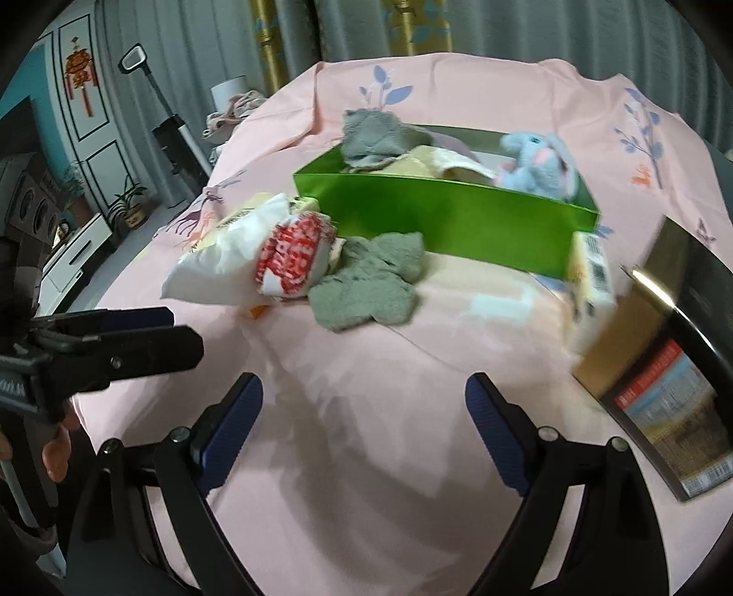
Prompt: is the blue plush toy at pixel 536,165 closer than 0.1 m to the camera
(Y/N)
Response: N

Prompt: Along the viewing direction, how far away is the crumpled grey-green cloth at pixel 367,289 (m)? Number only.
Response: 0.188

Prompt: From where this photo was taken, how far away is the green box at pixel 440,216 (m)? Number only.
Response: 0.212

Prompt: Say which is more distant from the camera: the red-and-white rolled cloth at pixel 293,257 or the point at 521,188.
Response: point at 521,188

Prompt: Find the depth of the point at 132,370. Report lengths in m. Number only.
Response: 0.069

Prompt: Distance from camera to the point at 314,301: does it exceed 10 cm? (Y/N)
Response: Y

